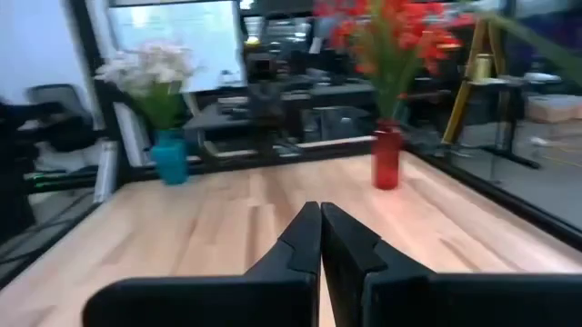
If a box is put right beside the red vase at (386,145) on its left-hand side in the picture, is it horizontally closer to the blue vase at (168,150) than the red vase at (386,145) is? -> yes
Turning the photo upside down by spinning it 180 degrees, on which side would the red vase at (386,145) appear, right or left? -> left
